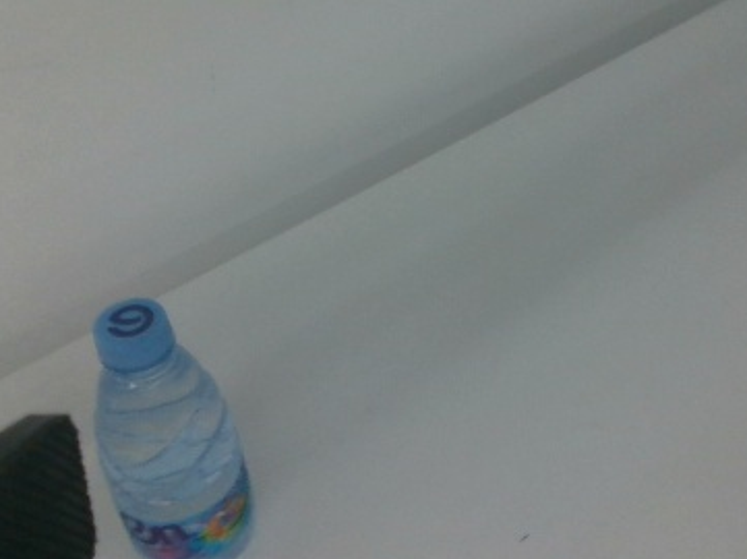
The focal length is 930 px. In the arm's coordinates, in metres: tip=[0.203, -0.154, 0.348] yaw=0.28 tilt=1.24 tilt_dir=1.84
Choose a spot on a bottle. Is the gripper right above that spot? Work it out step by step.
Bottle: pixel (170, 456)
Spot straight below the gripper: below the image
Gap right in the image ≈ -0.115 m
Gap up in the image ≈ 0.189 m
Image right, in the arm's axes = (cos(yaw), sin(yaw)) = (cos(0.28), sin(0.28)) = (0.961, 0.276)
Image up, in the arm's axes = (-sin(yaw), cos(yaw)) = (-0.276, 0.961)
Move = gap right * image right + gap up * image up = -0.115 * (0.961, 0.276) + 0.189 * (-0.276, 0.961) = (-0.163, 0.150) m
Goal = tip + move = (0.203, -0.154) + (-0.163, 0.150) = (0.040, -0.004) m
Distance to move = sqrt((-0.163)^2 + 0.150^2) = 0.222 m
Lined up (within 0.02 m)? 0.222 >= 0.02, so no
